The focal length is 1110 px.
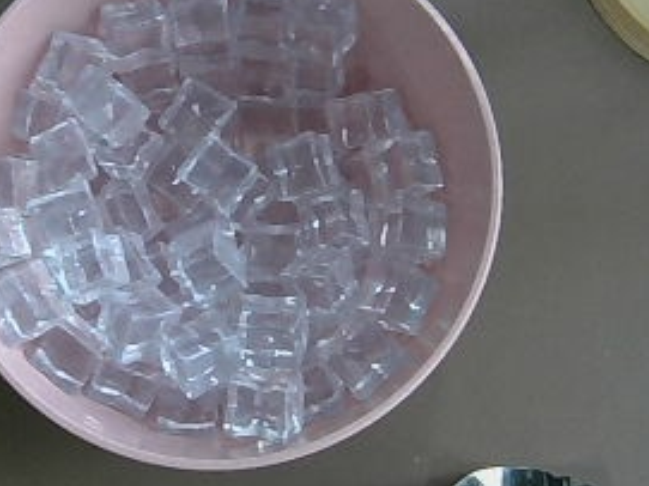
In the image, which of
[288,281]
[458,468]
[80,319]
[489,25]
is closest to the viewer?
[80,319]

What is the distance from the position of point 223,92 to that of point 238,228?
58mm

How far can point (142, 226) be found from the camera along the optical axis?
42.1cm

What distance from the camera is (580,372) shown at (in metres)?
0.470

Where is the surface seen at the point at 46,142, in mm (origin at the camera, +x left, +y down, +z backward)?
(106, -39, -413)

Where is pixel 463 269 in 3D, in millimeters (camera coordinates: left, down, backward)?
(-47, 9, -388)

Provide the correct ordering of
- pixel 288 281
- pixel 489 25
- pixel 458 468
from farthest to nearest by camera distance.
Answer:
pixel 489 25 → pixel 458 468 → pixel 288 281

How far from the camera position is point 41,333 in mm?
386

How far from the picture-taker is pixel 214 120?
0.440 m

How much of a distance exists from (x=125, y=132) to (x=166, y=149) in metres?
0.017

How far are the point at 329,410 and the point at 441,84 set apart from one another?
4.85 inches

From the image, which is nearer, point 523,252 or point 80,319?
point 80,319

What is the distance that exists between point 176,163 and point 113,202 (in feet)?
0.099

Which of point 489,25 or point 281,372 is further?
point 489,25

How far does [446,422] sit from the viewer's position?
1.528ft

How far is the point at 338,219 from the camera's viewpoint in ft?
1.415

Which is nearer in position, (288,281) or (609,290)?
(288,281)

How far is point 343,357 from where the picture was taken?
1.317 ft

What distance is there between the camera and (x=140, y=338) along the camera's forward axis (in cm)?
39.8

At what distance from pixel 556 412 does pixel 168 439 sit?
16.8 centimetres

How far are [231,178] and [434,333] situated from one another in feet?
0.345

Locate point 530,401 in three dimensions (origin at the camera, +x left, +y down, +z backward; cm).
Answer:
(-8.3, 6.5, -46.8)

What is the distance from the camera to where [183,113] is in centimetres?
43.8
